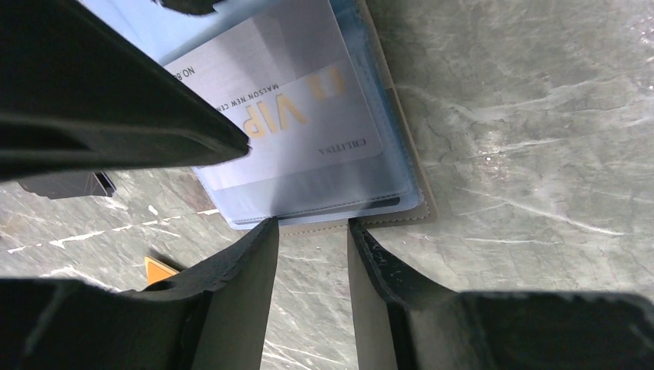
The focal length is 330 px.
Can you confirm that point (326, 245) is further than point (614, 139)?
Yes

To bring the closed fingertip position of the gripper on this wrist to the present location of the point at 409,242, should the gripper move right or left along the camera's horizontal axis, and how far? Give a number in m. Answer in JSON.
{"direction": "right", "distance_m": 0.043}

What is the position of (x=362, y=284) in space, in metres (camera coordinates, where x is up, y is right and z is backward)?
(-0.026, 0.010, -0.088)

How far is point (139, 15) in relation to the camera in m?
0.110

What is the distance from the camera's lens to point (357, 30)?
0.315ft

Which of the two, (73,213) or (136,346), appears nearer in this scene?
(136,346)

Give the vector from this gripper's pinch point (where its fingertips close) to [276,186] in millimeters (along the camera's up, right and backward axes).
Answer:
(17, -14, 14)

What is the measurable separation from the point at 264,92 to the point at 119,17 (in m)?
0.055

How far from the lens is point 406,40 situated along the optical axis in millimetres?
102

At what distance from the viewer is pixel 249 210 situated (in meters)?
0.149

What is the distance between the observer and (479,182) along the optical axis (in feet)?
0.392

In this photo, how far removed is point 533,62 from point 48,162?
122mm

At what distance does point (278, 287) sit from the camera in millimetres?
207

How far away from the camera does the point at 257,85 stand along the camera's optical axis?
11.3 centimetres

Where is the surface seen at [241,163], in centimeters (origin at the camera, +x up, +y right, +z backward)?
(0.9, -3.4, -13.6)

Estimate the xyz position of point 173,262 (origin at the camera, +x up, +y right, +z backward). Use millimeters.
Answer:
(-54, -110, -238)

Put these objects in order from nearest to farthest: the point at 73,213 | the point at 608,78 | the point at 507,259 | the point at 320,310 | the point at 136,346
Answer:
the point at 136,346 → the point at 608,78 → the point at 507,259 → the point at 320,310 → the point at 73,213

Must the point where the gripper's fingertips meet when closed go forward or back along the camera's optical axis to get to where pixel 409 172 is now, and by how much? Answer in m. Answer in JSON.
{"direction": "back", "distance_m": 0.034}

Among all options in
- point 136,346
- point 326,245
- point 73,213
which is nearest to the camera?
point 136,346

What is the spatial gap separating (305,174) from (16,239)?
0.365 m

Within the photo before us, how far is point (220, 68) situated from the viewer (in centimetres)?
11.5

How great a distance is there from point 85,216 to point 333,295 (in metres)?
0.197

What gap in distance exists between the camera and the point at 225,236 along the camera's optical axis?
19.5 centimetres

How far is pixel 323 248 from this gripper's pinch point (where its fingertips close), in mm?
26

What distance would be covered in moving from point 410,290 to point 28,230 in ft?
1.226

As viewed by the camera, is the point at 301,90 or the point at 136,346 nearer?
the point at 136,346
